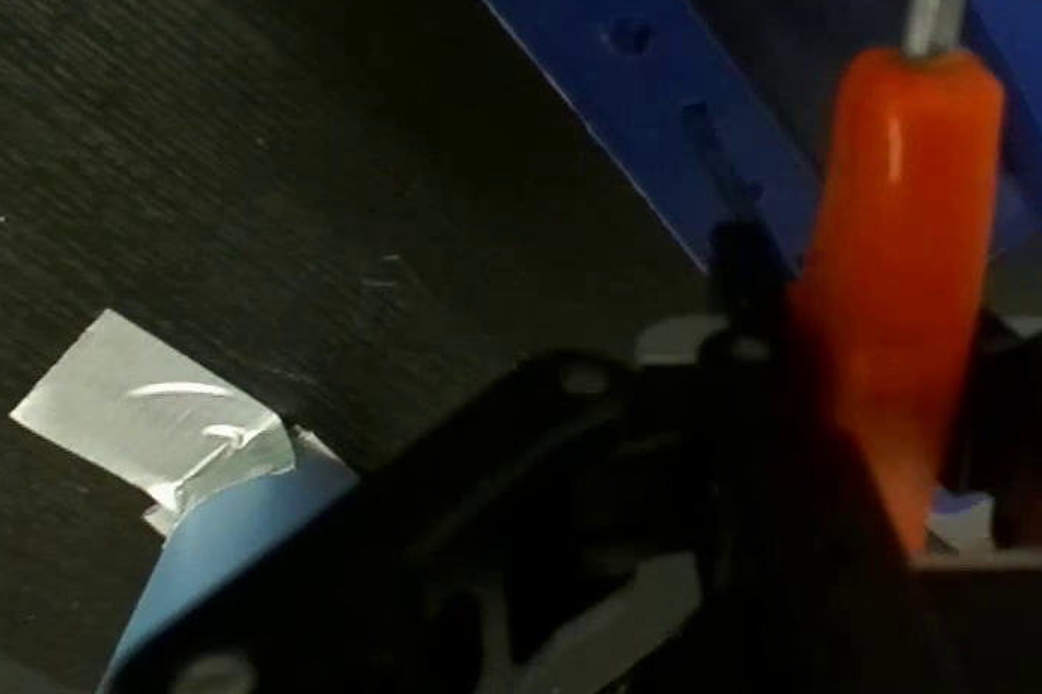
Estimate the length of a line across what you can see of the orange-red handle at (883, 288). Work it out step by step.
Real size ≈ 2.2 cm
Endpoints: (804, 271), (979, 309)
Size in the image = sqrt((979 - 804)^2 + (309 - 271)^2) = 179 px
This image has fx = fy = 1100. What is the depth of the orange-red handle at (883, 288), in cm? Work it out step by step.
Depth = focal length * real size / size in the image = 1100 * 2.2 / 179 = 13.5 cm
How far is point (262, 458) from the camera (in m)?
0.330
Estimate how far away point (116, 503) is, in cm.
34.1
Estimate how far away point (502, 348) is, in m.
0.334
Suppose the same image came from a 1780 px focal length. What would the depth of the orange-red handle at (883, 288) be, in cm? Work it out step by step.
Depth = focal length * real size / size in the image = 1780 * 2.2 / 179 = 21.9 cm
